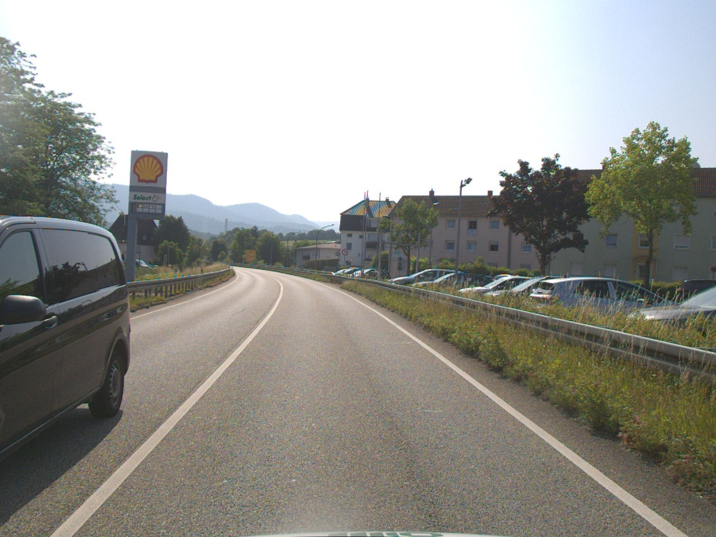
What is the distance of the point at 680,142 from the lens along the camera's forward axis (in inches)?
1655

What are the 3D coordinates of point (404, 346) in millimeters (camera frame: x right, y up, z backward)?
(912, -1451, -14086)

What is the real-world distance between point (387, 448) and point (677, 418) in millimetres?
2387

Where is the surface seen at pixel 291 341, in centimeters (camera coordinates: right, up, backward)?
(-133, -141, -1460)

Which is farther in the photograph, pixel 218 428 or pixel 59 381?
pixel 218 428

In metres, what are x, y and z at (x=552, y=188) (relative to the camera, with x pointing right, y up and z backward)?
(12.83, 5.01, -47.71)

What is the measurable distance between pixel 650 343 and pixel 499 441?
233 centimetres

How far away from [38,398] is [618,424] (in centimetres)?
502

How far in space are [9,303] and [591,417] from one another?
17.2ft

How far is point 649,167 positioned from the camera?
40.6 meters

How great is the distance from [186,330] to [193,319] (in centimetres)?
351

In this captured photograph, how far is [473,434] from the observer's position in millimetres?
6722

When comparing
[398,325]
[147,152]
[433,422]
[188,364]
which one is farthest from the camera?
[147,152]

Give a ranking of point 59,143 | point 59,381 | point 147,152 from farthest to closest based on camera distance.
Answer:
point 59,143
point 147,152
point 59,381

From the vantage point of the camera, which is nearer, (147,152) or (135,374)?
(135,374)

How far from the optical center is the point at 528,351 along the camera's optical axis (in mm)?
10426

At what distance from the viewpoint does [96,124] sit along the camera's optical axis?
235 ft

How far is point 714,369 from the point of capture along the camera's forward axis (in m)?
6.48

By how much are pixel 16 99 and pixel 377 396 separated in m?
58.0

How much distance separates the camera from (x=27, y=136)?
55.3 meters

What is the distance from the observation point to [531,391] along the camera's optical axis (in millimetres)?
9125

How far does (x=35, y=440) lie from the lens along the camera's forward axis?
509 centimetres

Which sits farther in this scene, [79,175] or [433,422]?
[79,175]
